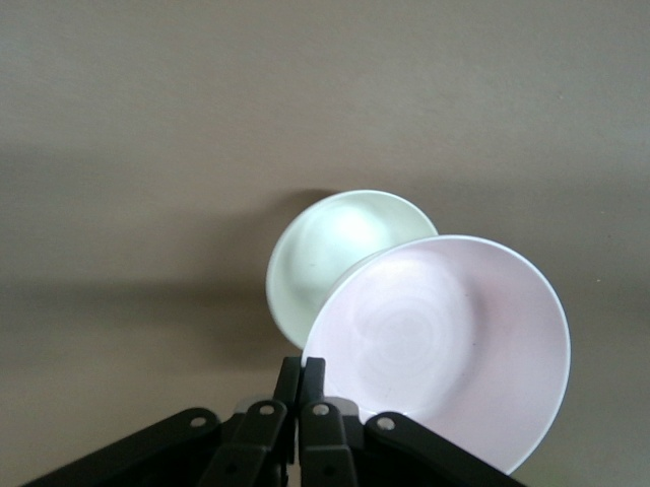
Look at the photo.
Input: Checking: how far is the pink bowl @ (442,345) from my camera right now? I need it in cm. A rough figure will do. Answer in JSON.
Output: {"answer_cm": 20}
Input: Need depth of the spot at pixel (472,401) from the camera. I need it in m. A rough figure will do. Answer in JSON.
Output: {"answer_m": 0.19}
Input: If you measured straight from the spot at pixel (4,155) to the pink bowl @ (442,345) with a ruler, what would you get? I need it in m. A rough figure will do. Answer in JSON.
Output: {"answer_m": 0.27}
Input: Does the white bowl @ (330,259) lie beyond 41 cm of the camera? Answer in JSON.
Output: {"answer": false}
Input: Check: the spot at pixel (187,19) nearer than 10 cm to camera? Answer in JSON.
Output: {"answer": false}
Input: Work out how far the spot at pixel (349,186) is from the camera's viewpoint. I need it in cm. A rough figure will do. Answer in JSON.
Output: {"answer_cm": 28}
